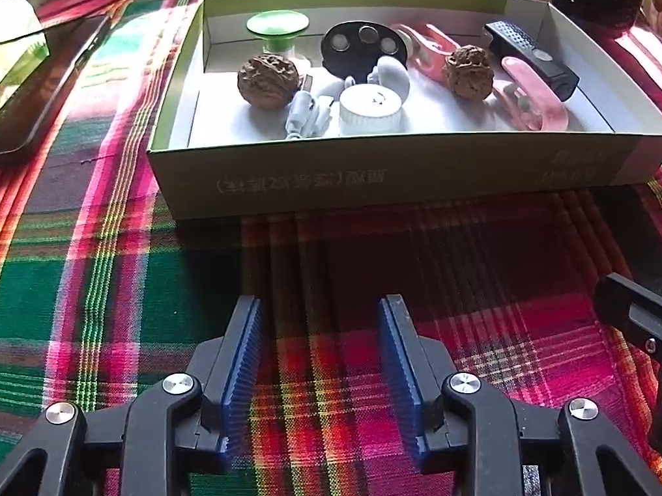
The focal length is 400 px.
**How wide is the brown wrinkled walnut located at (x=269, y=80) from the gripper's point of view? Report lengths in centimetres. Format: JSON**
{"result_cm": 3.0}

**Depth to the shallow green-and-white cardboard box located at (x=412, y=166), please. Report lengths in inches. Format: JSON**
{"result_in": 5.4}

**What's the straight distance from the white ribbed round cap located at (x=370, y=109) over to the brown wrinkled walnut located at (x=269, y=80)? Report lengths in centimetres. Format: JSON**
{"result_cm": 4.9}

